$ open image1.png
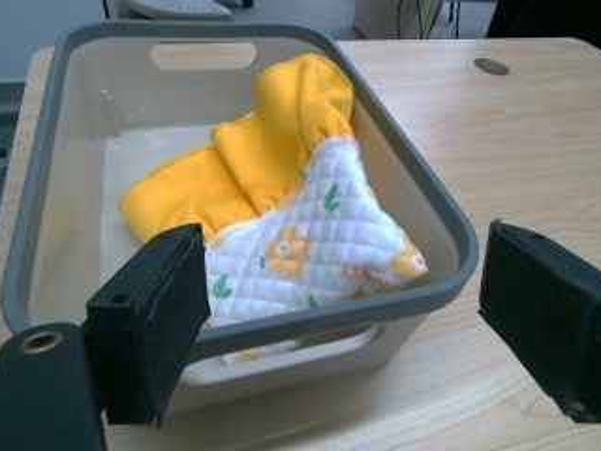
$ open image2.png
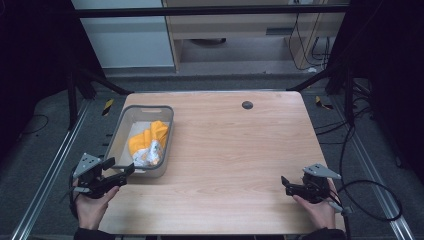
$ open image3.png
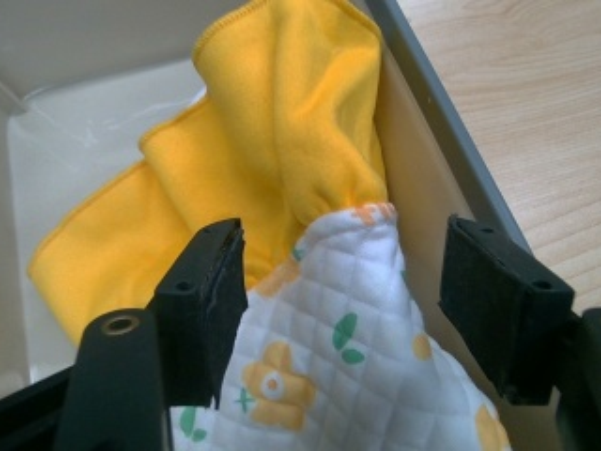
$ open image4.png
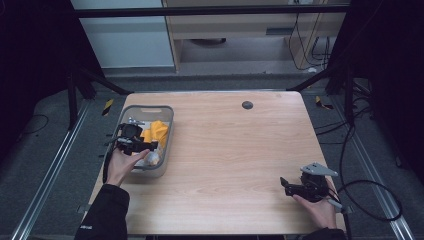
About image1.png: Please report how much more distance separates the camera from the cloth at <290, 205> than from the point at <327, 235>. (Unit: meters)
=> 0.032 m
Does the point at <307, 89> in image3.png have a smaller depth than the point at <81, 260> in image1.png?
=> Yes
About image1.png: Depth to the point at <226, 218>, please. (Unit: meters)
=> 0.243 m
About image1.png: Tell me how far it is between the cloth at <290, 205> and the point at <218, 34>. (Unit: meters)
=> 0.167 m
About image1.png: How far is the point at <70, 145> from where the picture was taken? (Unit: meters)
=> 0.238 m
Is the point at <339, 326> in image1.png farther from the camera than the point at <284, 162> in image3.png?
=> Yes
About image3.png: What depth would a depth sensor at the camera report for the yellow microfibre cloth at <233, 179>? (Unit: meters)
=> 0.156 m
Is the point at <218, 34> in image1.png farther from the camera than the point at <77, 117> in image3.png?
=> Yes
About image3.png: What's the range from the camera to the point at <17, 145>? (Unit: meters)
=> 0.218 m
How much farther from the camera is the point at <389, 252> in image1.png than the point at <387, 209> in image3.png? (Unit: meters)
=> 0.078 m
